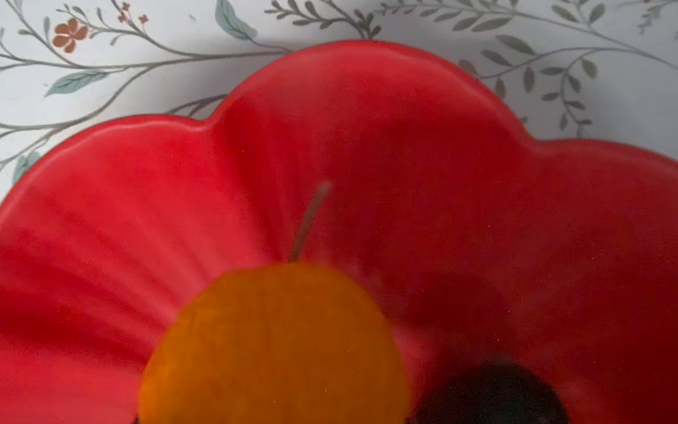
Operator: Which is the more distant of the surface at 149,268 and the surface at 427,4?
Robot: The surface at 427,4 sits farther back.
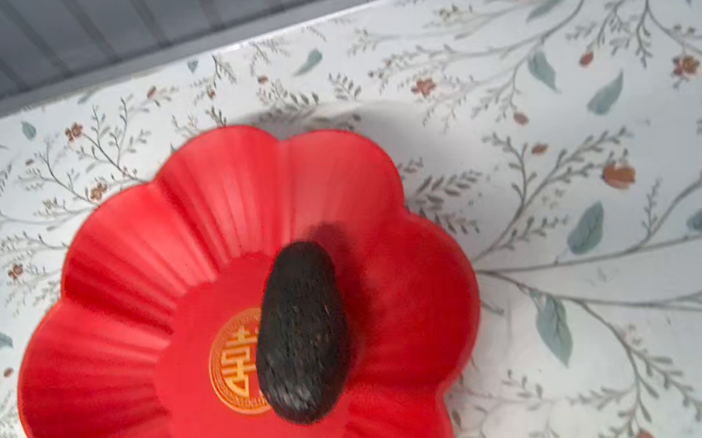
Operator: Which is the more distant of the surface at 110,134 and the surface at 681,233?
Robot: The surface at 110,134 sits farther back.
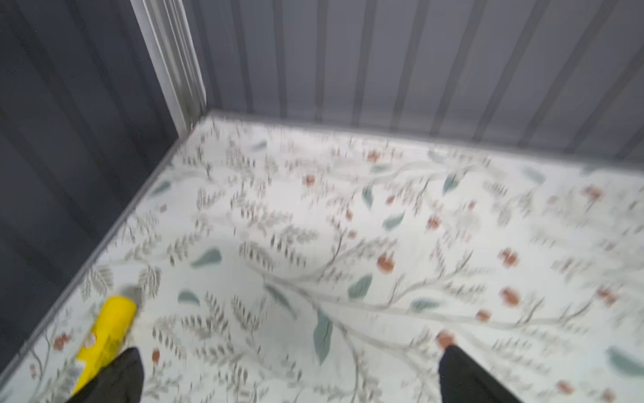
Operator: Which is the more distant of the surface at 501,43 and the yellow cylinder at pixel 108,331?
Robot: The surface at 501,43 sits farther back.
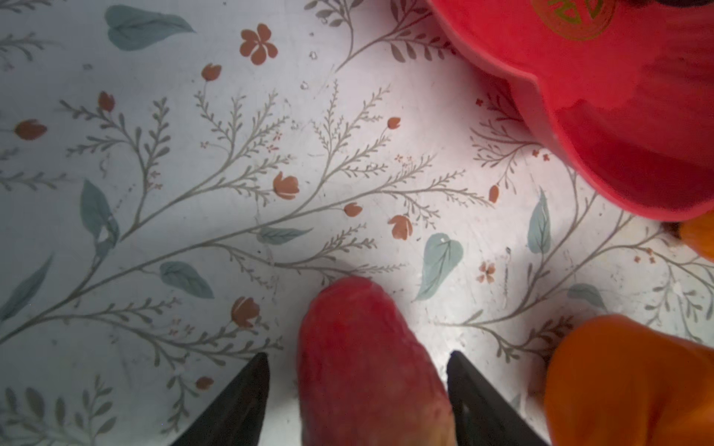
Operator: Which is the more distant of the surface at 134,61 and the pink-red strawberry at pixel 371,385?
Robot: The surface at 134,61 sits farther back.
